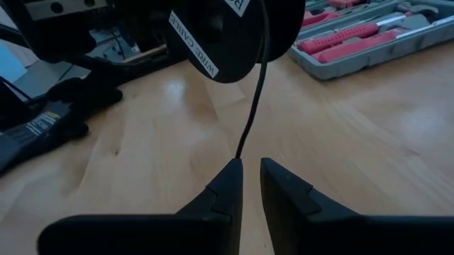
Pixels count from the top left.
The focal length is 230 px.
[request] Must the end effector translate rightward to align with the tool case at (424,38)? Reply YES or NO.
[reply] YES
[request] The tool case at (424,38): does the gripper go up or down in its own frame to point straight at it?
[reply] Up
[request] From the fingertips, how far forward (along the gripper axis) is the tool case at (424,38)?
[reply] Roughly 18.6 centimetres
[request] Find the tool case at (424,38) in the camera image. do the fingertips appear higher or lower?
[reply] Lower
